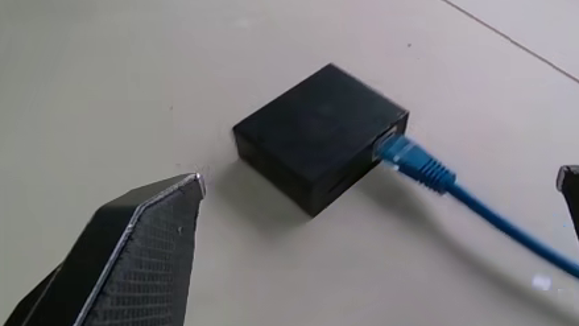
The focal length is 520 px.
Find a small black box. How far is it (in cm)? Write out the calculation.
Pixel: (310, 137)
Endpoints: (270, 180), (364, 86)
Size in pixels = √((364 - 270)² + (180 - 86)²) = 133 px
Real size ≈ 5.6 cm
Distance from the camera = focal length · real size / size in pixels = 520 · 5.6 / 133 = 21.9 cm
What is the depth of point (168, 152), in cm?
21.9
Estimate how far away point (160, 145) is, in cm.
22.2
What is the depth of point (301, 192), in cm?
19.3
